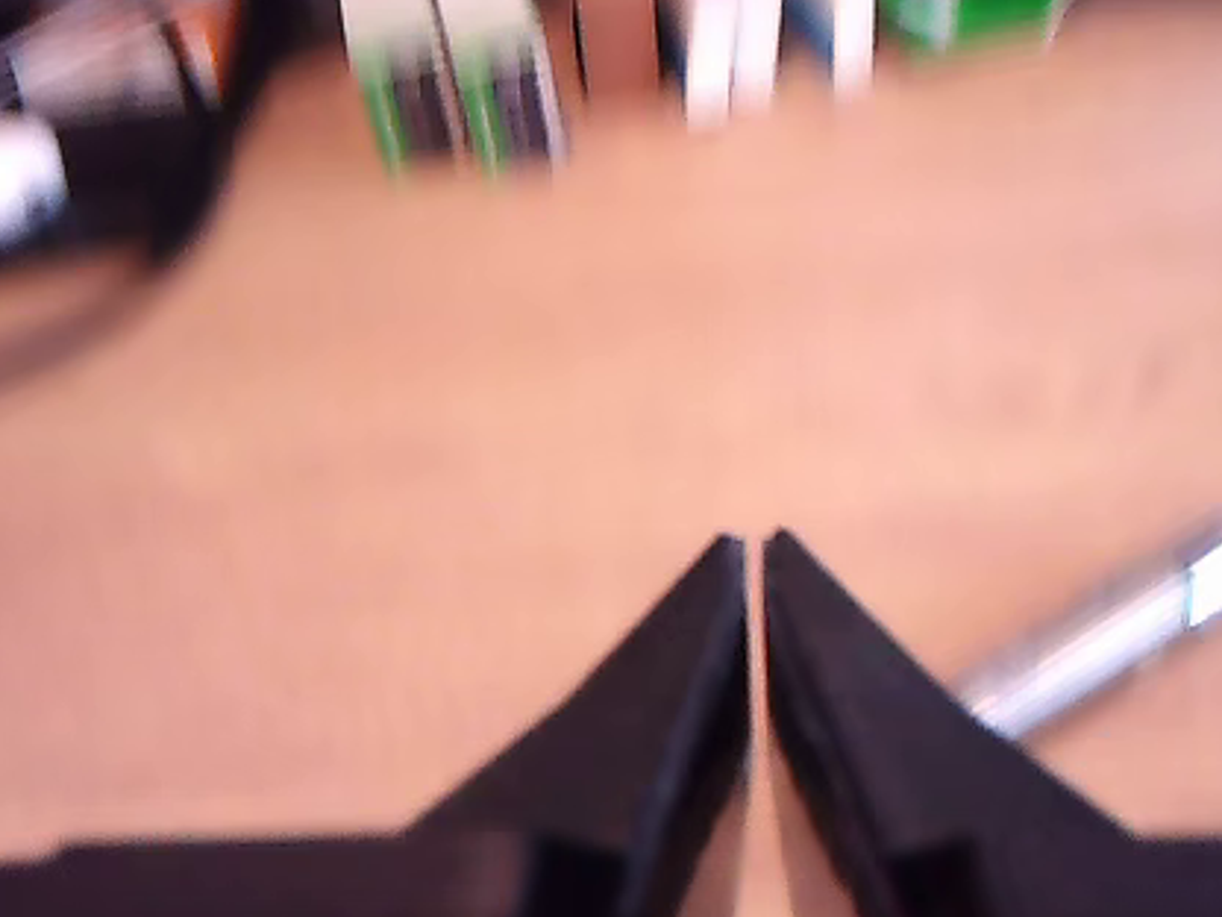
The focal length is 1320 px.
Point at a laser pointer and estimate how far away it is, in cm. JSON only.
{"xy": [1117, 627], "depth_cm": 27.4}
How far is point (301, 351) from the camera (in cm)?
39.8
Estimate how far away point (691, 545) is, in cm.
31.3
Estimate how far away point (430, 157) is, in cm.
46.8
